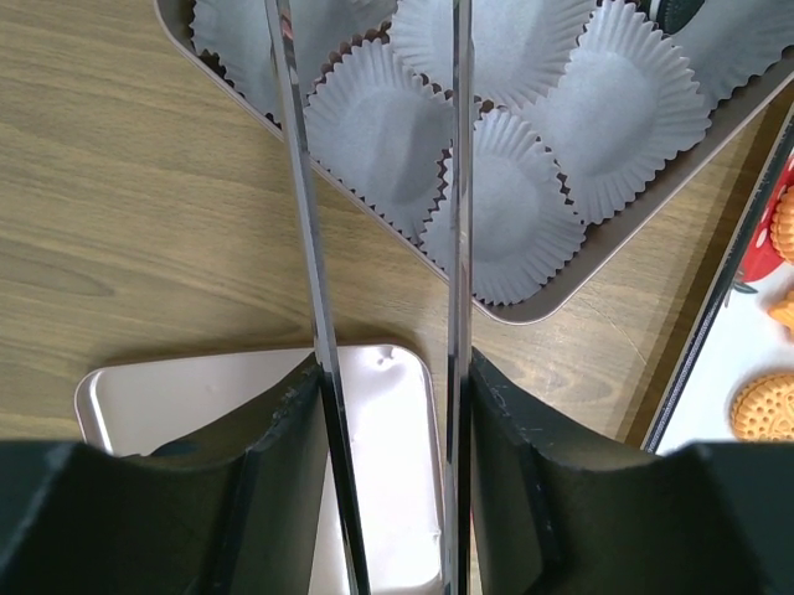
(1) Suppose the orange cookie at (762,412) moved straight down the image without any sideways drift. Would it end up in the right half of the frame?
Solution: yes
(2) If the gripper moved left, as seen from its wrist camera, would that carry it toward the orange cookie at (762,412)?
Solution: no
